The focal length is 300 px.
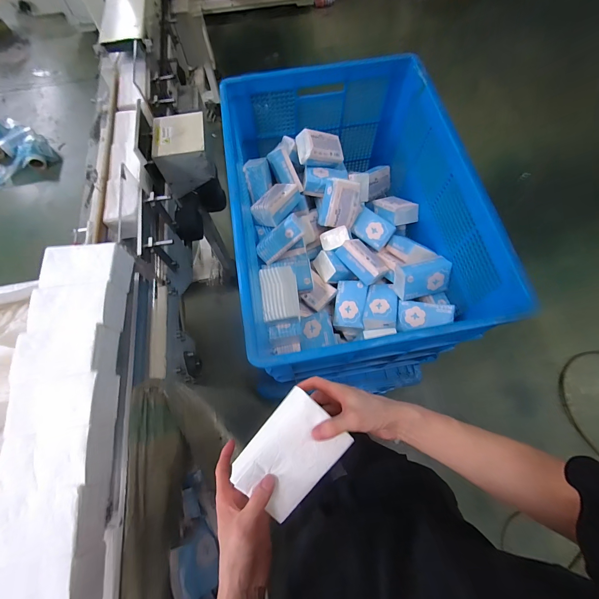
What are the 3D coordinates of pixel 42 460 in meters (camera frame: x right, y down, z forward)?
(-0.401, 0.251, 0.468)

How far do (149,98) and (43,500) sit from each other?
3.690ft

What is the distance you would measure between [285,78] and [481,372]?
57.14 inches

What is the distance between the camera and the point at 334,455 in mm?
391

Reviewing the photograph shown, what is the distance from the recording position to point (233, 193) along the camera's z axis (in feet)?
2.29

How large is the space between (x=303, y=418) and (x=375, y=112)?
1041mm

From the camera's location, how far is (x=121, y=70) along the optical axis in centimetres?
108.0

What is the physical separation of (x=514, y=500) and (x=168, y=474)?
2.020 ft

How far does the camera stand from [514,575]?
0.790 ft

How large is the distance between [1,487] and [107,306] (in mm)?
306

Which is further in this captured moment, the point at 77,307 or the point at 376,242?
the point at 376,242

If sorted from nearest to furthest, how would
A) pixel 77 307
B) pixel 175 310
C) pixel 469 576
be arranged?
1. pixel 469 576
2. pixel 77 307
3. pixel 175 310

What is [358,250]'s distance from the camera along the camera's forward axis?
88.9 cm

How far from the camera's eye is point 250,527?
1.128 ft

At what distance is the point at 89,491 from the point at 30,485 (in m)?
0.09

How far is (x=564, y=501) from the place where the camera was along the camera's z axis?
33.0 centimetres

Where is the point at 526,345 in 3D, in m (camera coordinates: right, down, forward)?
(1.102, 0.223, 1.457)

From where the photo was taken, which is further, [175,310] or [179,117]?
[179,117]

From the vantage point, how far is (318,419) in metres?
0.39

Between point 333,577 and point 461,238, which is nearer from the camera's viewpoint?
point 333,577

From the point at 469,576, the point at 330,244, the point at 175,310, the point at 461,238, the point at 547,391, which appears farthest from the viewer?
the point at 547,391

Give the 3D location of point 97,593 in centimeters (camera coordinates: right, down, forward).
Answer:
(-29.8, 43.5, 44.4)

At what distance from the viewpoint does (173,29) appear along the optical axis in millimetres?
1456
